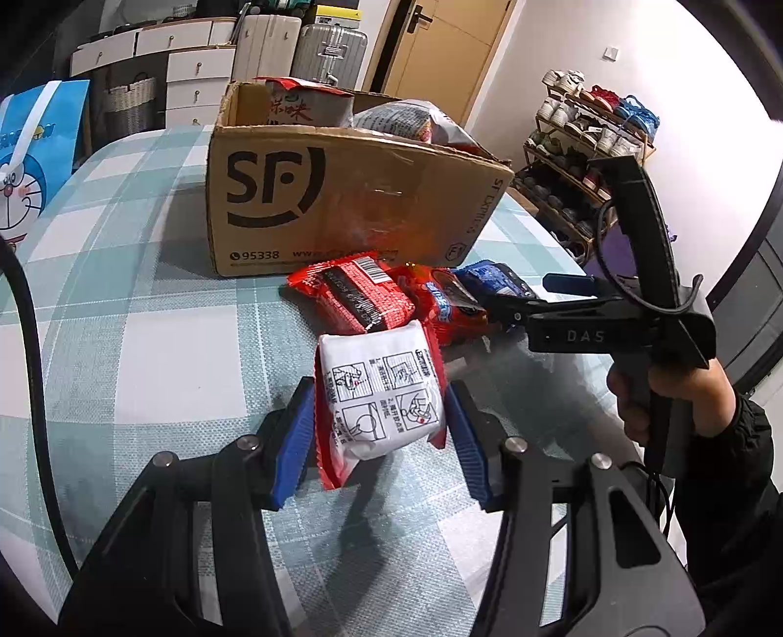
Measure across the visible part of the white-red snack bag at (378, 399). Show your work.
True size ≈ 4.7 cm
Edge pixels: (367, 333), (387, 453)
Apparent size = √((387 - 367)² + (453 - 333)²) = 122 px
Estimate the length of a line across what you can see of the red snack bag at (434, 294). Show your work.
True size ≈ 7.2 cm
Edge pixels: (408, 264), (471, 337)
Apparent size = √((471 - 408)² + (337 - 264)²) = 96 px
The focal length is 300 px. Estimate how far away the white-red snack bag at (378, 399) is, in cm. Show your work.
Distance from the camera = focal length · true size / apparent size = 300 · 4.7 / 122 = 11.6 cm
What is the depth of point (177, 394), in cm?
14.1
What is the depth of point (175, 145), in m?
0.34
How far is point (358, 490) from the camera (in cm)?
14.0
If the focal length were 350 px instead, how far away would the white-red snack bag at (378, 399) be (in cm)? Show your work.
Distance from the camera = focal length · true size / apparent size = 350 · 4.7 / 122 = 13.5 cm
